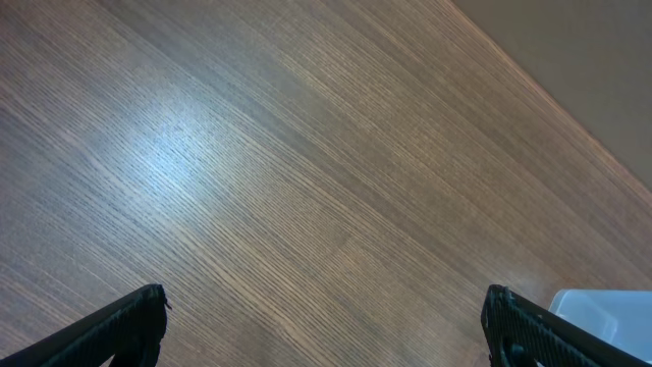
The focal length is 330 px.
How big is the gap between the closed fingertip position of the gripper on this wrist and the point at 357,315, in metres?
0.20

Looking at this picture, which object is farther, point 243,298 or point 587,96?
point 587,96

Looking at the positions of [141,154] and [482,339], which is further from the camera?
[482,339]

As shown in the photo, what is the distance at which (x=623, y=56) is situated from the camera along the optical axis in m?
0.30

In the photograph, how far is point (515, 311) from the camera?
7.9cm

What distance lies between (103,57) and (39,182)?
112 millimetres

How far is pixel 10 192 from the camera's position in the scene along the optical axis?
9.41 inches

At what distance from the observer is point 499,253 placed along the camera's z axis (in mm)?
320

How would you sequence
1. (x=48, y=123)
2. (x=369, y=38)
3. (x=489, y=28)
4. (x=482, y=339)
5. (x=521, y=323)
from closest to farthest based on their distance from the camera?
1. (x=521, y=323)
2. (x=48, y=123)
3. (x=482, y=339)
4. (x=369, y=38)
5. (x=489, y=28)

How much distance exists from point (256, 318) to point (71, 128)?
0.21m

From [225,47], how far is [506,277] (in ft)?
1.12

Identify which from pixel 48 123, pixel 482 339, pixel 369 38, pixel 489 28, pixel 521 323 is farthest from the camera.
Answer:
pixel 489 28

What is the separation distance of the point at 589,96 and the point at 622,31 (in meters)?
0.08

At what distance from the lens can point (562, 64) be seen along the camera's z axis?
0.34m

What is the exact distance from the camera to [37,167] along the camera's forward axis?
24.6 cm

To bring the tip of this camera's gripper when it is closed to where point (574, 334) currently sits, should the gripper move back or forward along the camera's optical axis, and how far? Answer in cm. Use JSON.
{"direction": "back", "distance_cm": 3.0}

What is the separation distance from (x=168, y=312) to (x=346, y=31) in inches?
11.72

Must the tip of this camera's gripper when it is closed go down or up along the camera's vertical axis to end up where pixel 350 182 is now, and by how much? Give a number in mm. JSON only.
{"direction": "up", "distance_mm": 35}

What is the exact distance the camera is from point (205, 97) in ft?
0.94

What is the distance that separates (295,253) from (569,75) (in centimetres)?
34.0

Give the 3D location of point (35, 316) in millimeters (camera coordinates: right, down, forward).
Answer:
(-203, 92, 228)

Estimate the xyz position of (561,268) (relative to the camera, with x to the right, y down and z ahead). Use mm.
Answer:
(238, 86, 333)

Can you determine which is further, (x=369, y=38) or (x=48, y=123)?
(x=369, y=38)

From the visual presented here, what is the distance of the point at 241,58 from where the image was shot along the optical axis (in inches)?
11.80

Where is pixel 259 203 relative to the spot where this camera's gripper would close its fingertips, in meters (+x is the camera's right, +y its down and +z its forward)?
(-0.056, -0.018, 0.183)

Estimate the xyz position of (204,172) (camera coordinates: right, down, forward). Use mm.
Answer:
(-102, -10, 273)

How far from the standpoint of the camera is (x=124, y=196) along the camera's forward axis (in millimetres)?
256
